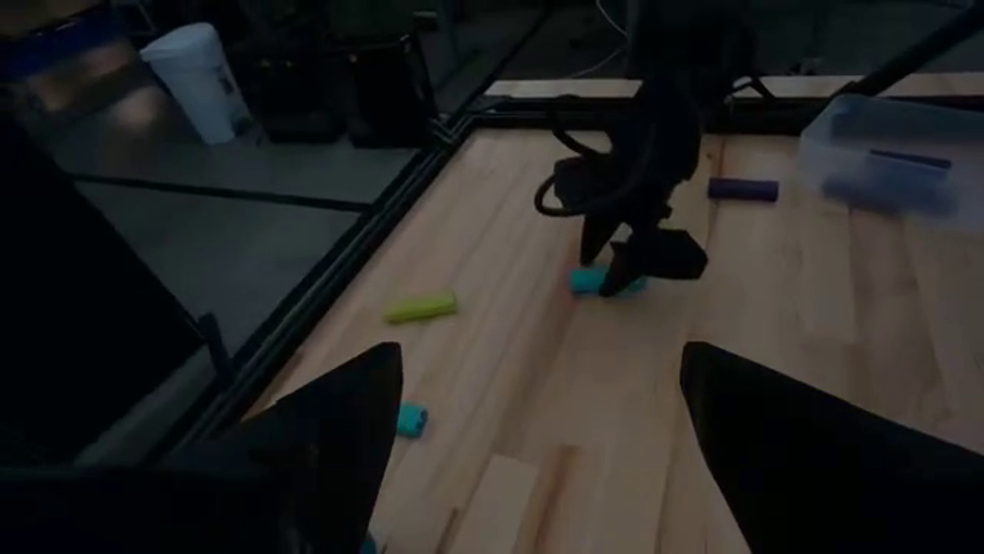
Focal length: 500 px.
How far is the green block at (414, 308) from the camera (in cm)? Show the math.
Real span ≈ 8.0 cm
Edges: (384, 314), (455, 302)
Apparent span = √((455 − 384)² + (314 − 302)²) = 72 px
Distance from the camera = focal length × real span / apparent span = 500 × 8.0 / 72 = 55.6 cm
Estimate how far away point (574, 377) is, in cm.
45.1
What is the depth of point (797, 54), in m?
2.41
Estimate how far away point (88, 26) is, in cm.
408.6
